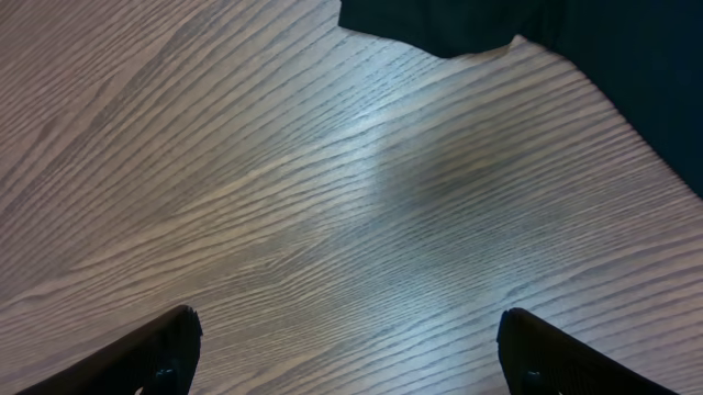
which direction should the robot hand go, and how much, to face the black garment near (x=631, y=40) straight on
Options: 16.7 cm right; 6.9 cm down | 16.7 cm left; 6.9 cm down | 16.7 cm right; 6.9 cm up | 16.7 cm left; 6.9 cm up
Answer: 16.7 cm right; 6.9 cm up
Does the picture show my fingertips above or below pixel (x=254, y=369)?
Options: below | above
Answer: above
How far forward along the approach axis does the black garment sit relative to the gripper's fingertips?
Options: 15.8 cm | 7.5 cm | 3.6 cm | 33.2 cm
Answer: 15.8 cm
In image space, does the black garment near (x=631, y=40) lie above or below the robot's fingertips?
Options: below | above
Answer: above
